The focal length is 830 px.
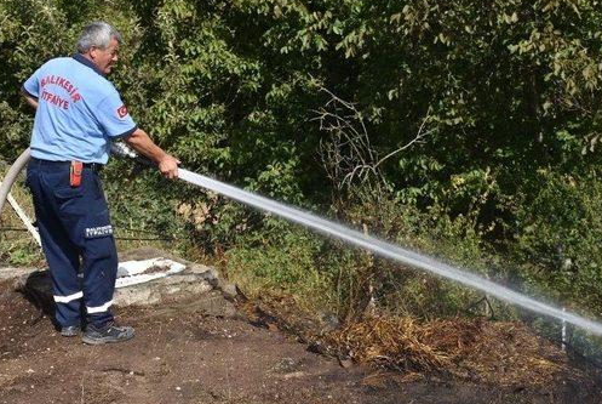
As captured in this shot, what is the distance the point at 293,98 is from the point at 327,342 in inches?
186

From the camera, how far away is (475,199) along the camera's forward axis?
7.75 m

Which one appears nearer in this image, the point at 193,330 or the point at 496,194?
the point at 193,330

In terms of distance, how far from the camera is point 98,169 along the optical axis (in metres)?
4.73

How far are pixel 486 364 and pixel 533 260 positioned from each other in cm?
218

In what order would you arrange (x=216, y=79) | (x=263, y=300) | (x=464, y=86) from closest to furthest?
(x=263, y=300) < (x=464, y=86) < (x=216, y=79)

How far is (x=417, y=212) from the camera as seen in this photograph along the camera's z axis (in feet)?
22.0

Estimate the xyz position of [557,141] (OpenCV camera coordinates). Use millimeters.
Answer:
(2495, -589, 8028)

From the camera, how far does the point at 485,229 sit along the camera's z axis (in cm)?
789

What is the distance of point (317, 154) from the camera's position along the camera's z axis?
9.03m

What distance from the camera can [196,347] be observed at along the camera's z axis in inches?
188

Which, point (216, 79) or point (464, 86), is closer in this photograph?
point (464, 86)

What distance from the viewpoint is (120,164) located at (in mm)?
9691

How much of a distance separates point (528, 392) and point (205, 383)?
5.40ft

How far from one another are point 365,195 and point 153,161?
1921 mm

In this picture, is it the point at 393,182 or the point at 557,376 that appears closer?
the point at 557,376

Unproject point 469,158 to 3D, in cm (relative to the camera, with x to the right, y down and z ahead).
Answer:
(172, -45, 845)

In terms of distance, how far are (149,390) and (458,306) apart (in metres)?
2.49

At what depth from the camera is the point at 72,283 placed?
4963 millimetres

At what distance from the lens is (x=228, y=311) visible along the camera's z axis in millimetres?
5361

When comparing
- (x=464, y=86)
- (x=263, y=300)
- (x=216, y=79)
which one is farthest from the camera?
(x=216, y=79)

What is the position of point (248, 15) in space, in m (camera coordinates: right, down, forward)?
(-0.58, -2.07, 9.17)

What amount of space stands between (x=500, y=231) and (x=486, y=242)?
104 centimetres
